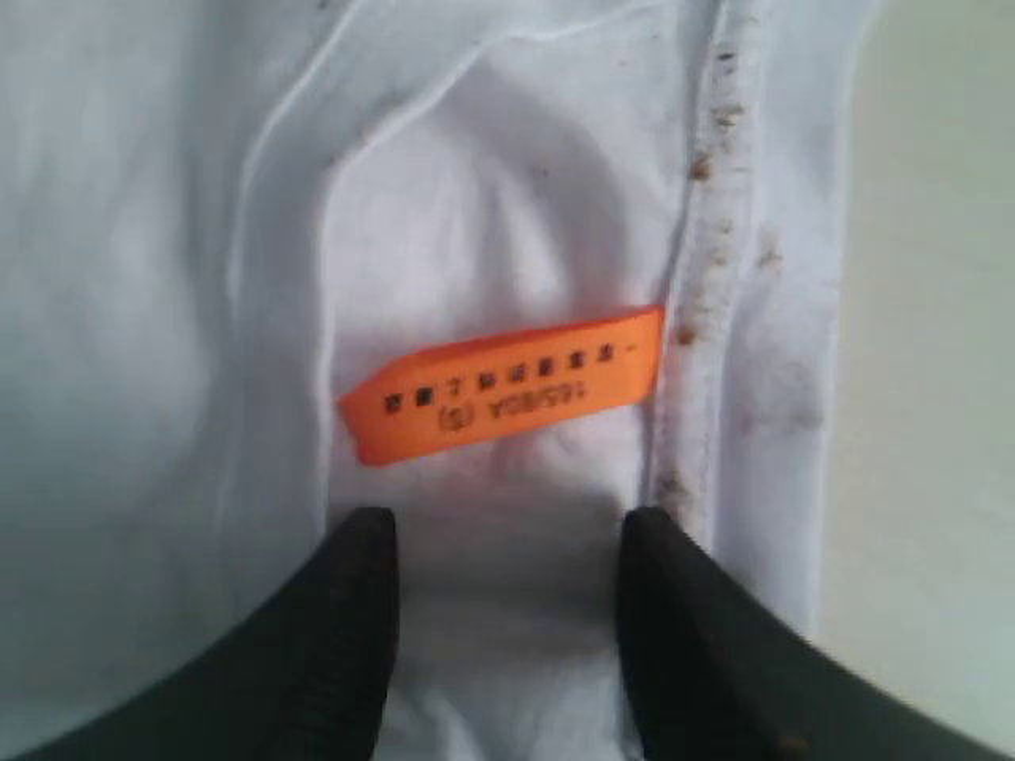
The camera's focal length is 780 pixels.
Planning a pinch grasp on the tag: how wide is it? Tell me briefly.
Answer:
Approximately 0.6 inches.
If I'm looking through this camera, how far away is the collar? Answer in a sentence.
Answer:
The camera is 4.8 inches from the collar.
how long is the thing, the tag
Tell me briefly.
Answer:
Roughly 2.0 inches at its longest.
